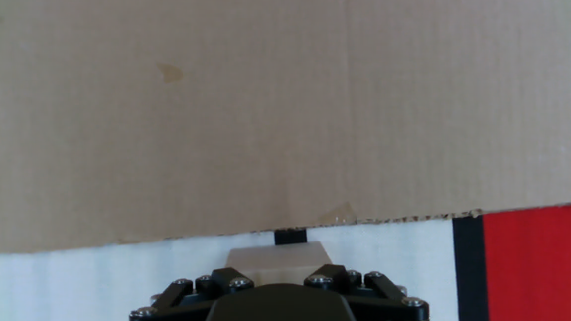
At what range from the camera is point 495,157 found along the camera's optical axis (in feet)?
0.966

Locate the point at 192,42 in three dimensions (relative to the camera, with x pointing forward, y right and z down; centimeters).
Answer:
(28.3, -5.9, -7.5)

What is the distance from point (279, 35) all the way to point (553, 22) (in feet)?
0.586

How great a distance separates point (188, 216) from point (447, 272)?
17.5cm

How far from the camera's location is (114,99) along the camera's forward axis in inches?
11.10

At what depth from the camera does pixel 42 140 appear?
28.1 centimetres

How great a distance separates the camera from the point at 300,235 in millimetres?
294

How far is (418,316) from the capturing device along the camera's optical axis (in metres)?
0.135

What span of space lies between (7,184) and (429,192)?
0.881 ft

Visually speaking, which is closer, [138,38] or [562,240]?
[138,38]

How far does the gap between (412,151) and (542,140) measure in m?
0.086

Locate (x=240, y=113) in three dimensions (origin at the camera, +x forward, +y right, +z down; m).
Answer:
(0.286, -0.029, -0.030)

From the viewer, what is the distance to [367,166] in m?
0.291

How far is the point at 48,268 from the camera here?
0.287 metres

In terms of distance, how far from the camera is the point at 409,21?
0.947ft

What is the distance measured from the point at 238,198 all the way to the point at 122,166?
76 millimetres

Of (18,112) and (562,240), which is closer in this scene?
(18,112)

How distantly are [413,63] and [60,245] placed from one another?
254 mm

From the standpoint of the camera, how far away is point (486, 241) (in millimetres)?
300

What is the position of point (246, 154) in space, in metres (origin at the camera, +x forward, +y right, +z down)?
(0.287, -0.025, -0.004)
